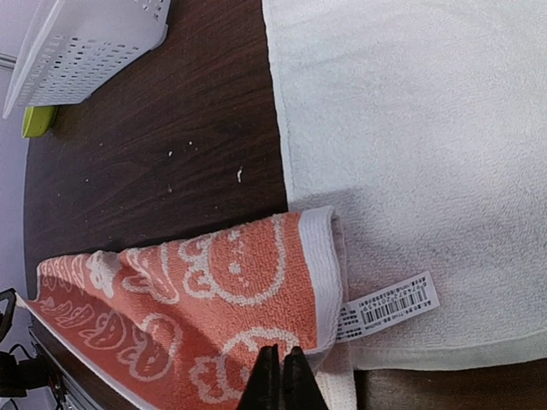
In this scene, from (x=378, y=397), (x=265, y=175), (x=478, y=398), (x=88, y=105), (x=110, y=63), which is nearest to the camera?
(x=478, y=398)

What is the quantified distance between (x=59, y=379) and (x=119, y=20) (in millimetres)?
561

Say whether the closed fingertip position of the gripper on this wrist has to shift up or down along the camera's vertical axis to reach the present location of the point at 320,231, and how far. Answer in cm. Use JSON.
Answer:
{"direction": "up", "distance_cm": 4.4}

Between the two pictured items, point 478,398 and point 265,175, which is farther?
point 265,175

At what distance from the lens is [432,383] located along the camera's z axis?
0.313ft

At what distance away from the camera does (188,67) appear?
18.9 centimetres

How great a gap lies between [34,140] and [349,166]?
72.6 cm

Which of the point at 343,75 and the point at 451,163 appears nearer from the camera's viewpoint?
the point at 451,163

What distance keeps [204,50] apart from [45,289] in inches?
15.65

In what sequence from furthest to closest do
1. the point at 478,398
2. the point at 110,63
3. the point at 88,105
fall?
1. the point at 88,105
2. the point at 110,63
3. the point at 478,398

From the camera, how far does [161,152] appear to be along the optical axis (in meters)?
0.196

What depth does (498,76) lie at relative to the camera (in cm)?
8.7

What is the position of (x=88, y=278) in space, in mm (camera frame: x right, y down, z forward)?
(-183, 72, 233)

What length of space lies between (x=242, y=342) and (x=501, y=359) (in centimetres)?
11.8

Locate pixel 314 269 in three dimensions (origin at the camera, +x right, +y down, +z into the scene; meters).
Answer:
(0.014, 0.026, 0.110)

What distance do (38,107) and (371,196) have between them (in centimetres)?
50.4

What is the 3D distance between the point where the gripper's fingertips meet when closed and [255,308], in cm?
3.5

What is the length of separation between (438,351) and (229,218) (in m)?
0.123

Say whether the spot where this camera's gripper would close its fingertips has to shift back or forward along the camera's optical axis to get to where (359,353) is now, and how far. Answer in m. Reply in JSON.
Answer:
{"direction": "forward", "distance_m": 0.020}

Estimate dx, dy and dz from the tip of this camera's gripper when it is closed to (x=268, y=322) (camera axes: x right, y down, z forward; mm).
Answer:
(-6, -2, 28)

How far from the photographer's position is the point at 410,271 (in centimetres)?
10.5

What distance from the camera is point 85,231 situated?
0.884 feet

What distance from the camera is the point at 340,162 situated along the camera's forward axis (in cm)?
12.5

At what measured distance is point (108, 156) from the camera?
24.6 centimetres

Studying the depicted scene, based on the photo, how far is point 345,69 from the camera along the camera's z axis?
0.125 meters

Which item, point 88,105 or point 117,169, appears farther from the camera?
point 88,105

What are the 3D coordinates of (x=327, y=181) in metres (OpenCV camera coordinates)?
(0.022, -0.010, 0.128)
